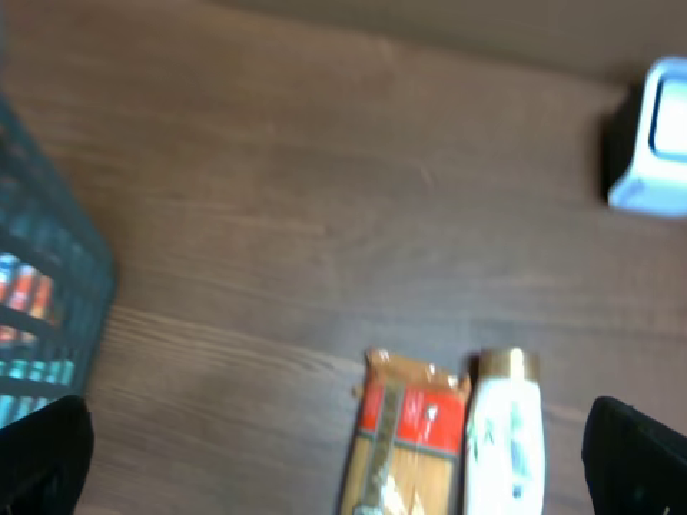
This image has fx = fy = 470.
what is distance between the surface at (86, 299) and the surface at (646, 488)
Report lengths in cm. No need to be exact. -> 37
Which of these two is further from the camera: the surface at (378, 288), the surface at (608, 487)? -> surface at (378, 288)
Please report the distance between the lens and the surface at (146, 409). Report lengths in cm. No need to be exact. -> 40
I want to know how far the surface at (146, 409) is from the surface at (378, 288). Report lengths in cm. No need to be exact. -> 23
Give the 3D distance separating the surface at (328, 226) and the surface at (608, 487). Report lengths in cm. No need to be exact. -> 39
